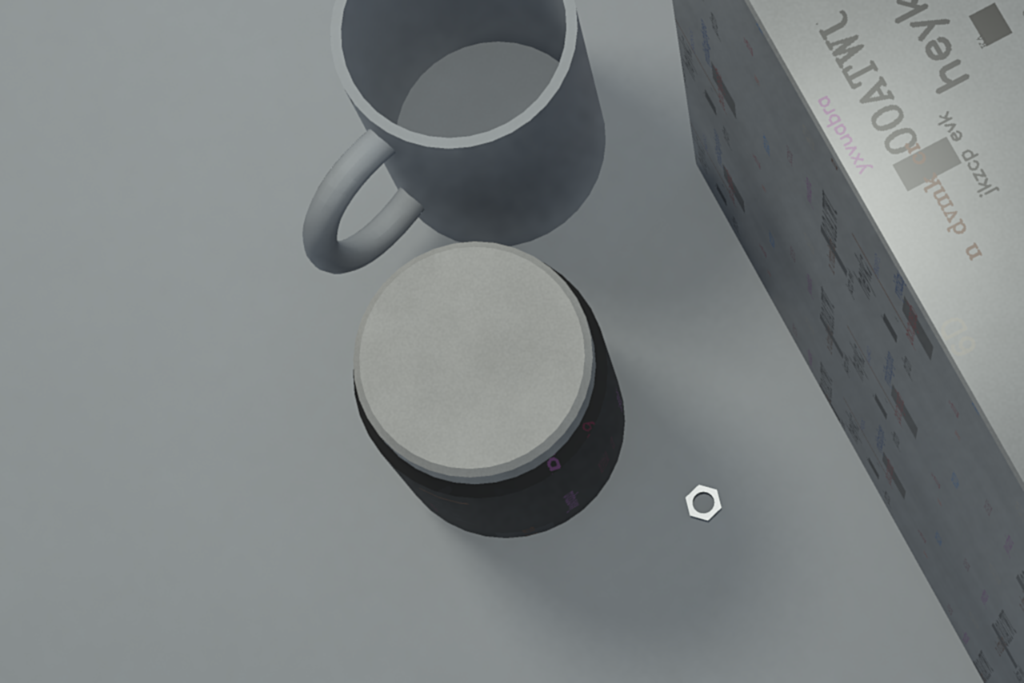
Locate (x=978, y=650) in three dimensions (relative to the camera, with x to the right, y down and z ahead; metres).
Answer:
(0.133, 0.088, 0.822)

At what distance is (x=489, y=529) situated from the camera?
854mm

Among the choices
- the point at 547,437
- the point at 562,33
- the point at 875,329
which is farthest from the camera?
the point at 562,33

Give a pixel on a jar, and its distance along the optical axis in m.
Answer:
(489, 389), 0.783 m

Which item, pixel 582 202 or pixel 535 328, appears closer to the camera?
pixel 535 328

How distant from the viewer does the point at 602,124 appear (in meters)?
0.890

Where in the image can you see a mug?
[458,95]

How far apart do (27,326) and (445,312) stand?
179mm

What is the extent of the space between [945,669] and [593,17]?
231 mm

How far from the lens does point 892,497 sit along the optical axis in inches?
32.92

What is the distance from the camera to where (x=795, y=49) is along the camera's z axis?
61.8 centimetres

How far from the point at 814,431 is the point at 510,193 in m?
0.121

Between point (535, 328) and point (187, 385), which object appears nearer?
point (535, 328)

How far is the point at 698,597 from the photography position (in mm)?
867

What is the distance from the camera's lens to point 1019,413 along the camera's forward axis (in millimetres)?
596

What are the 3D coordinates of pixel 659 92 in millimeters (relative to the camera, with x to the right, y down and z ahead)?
(46, -78, 902)

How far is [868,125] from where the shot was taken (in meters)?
0.612

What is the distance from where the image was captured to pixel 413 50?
2.900 feet

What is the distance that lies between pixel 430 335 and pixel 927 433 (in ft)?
0.516
